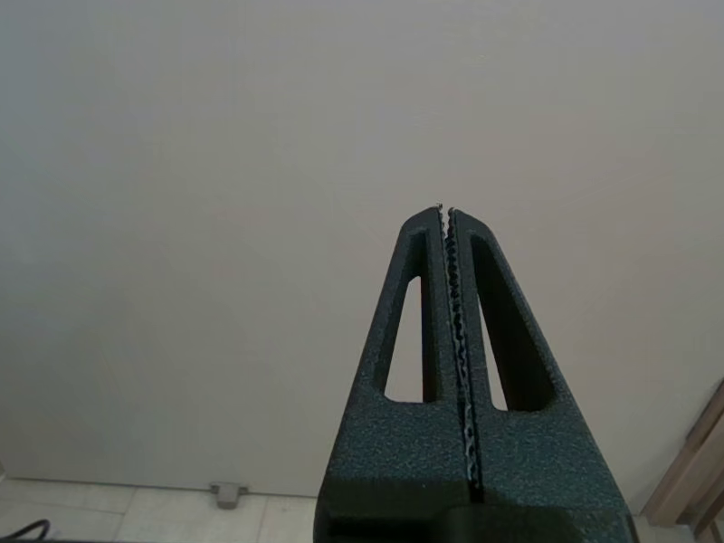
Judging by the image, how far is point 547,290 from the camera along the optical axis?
57.0 centimetres

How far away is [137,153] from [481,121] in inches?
11.64

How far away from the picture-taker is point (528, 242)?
0.53m

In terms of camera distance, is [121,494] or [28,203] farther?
[121,494]

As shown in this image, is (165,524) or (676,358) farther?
(165,524)

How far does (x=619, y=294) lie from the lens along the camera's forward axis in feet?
1.85

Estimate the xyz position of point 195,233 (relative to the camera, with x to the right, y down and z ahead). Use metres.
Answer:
(-0.158, -0.037, 0.561)

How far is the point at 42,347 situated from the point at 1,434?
0.22 m

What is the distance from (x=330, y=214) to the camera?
0.53m

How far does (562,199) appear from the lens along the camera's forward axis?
50.3cm

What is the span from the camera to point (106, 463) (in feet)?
2.74

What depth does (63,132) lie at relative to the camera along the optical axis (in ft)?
1.66

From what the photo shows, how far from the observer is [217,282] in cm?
59.9

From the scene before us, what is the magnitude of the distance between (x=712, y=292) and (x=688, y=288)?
26 mm

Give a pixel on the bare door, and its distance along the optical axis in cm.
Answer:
[258, 157], 50.3 cm

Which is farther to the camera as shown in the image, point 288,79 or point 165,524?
point 165,524

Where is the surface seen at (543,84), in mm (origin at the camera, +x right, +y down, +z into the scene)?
(140, -144, 440)

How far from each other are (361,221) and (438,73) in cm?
15.2
